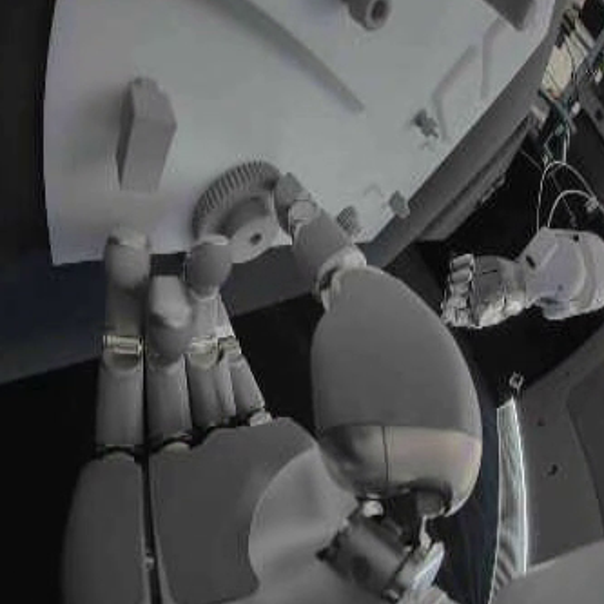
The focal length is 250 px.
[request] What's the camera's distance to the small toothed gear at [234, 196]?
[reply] The small toothed gear at [234, 196] sits about 11.1 cm away.
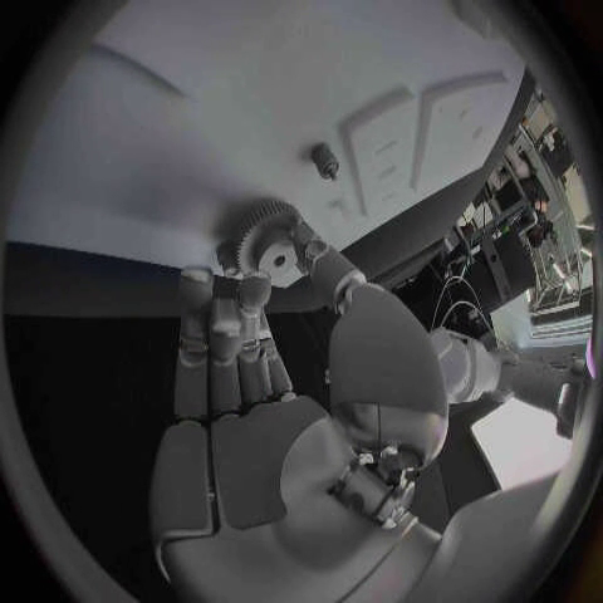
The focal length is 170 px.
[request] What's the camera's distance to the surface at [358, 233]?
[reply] The surface at [358, 233] sits about 22.0 cm away.
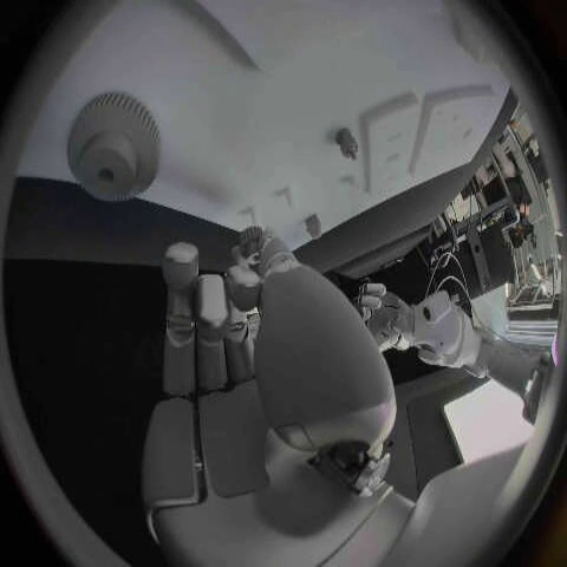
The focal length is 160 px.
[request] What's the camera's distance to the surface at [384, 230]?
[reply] The surface at [384, 230] sits about 39.1 cm away.
